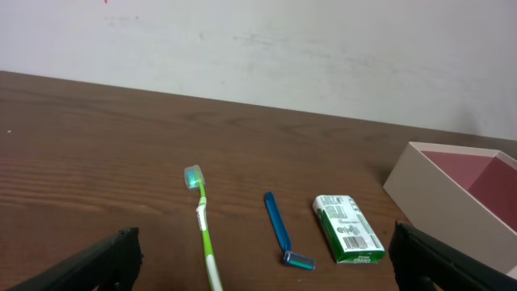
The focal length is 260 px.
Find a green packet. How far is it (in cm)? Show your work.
Position in the image: (356, 246)
Edges: (334, 196), (363, 263)
Size in the image = √((363 - 334)² + (263 - 196)²) = 73 px
Actual size ≈ 8.5 cm
Depth = focal length × actual size / size in the image = 260 × 8.5 / 73 = 30.3 cm
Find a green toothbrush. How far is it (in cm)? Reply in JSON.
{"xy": [195, 180], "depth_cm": 34.5}
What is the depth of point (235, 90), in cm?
59.6
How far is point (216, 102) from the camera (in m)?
0.59
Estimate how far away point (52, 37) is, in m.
0.49
